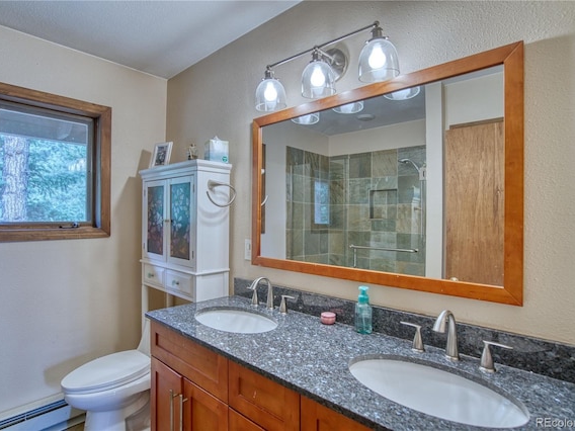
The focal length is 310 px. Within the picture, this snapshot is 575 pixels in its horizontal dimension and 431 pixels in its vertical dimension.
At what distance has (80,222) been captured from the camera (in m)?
2.11

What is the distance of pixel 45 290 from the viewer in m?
1.89

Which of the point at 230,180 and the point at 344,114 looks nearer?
the point at 344,114

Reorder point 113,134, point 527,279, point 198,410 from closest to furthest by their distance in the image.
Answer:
point 527,279, point 198,410, point 113,134

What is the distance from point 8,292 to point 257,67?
1949mm

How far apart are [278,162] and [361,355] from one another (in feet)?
3.50

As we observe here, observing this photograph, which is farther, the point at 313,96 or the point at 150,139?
the point at 150,139

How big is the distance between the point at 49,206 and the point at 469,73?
2389 mm

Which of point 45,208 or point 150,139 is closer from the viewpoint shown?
point 45,208

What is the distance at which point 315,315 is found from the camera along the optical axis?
1460mm

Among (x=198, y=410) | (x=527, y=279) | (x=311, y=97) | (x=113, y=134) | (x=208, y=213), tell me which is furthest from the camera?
(x=113, y=134)

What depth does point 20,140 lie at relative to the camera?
6.14 ft

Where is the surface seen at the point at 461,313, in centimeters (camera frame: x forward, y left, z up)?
(109, -59, -33)

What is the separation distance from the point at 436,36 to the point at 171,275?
179cm

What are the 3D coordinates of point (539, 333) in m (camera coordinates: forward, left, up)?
(0.95, -0.75, -0.35)

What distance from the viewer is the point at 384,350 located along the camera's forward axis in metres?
1.08

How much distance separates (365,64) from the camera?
1.19 metres

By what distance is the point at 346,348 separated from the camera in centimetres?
109

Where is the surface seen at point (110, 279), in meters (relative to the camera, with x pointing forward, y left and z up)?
(2.18, 1.26, -0.46)

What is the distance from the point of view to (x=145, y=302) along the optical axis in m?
2.18

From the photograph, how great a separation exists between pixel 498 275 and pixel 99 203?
2300 millimetres

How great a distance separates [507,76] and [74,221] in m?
2.45

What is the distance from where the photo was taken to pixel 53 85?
193 cm
